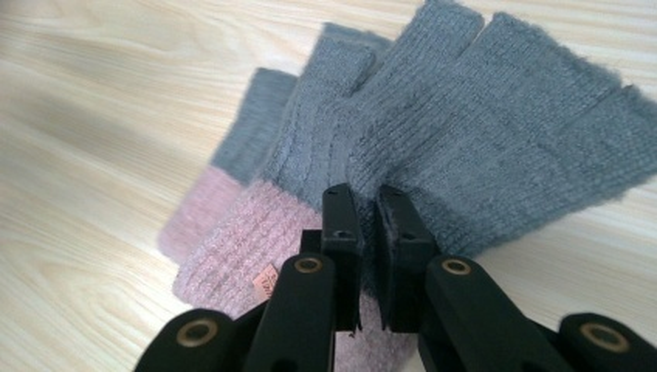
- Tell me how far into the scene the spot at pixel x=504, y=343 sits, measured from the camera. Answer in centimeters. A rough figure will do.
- It's roughly 5 cm from the lens.
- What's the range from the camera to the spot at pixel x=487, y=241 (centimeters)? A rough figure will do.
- The depth is 9 cm.
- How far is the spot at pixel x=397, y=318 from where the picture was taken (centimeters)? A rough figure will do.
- I'd say 7 cm.
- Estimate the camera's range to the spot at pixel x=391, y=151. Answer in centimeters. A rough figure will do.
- The spot at pixel x=391, y=151 sits about 10 cm away.
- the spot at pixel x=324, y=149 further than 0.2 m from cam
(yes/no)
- No.
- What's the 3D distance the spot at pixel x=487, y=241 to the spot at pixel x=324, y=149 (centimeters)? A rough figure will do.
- About 5 cm.
